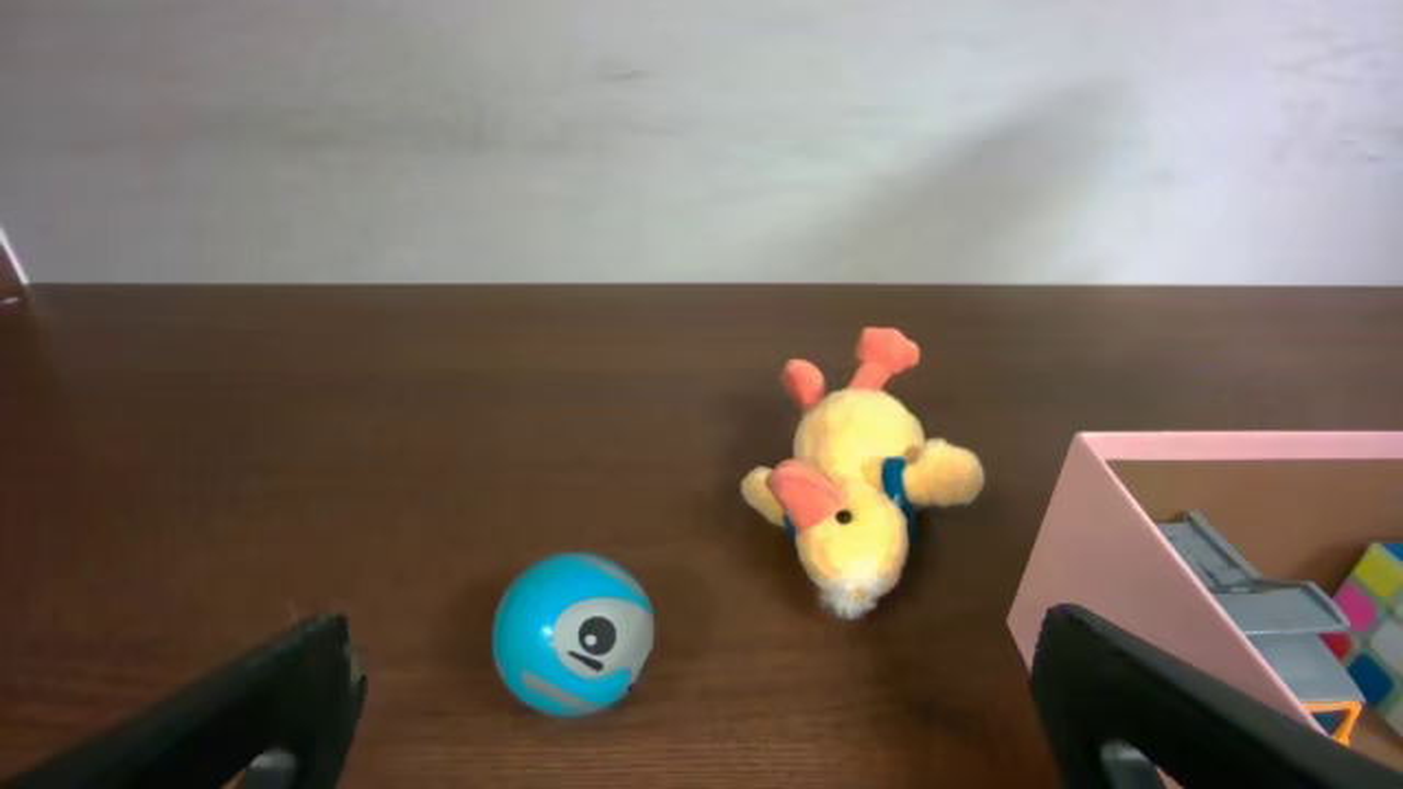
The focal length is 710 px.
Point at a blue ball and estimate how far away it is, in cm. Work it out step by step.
Position in the image: (573, 627)
Edge pixels: (573, 555), (573, 715)
Apparent span = 715 - 555 = 160 px
Physical span: about 5.5 cm
Depth = focal length * physical span / apparent span = 710 * 5.5 / 160 = 24.4 cm
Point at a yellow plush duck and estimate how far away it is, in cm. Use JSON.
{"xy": [864, 472], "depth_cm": 32.7}
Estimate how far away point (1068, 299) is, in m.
0.618
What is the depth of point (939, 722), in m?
0.271
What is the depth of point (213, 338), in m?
0.516
